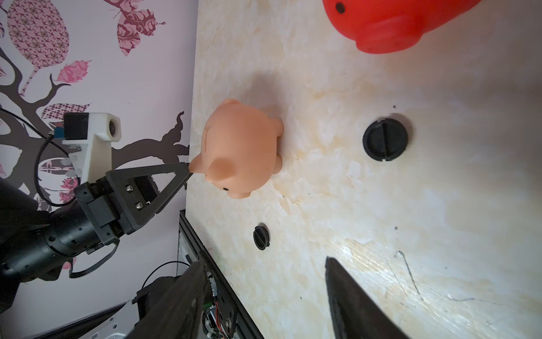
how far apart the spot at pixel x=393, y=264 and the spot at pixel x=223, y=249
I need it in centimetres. Roughly 34.2 centimeters
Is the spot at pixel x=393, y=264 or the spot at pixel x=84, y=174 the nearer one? The spot at pixel x=393, y=264
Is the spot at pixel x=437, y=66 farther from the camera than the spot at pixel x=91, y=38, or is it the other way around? The spot at pixel x=91, y=38
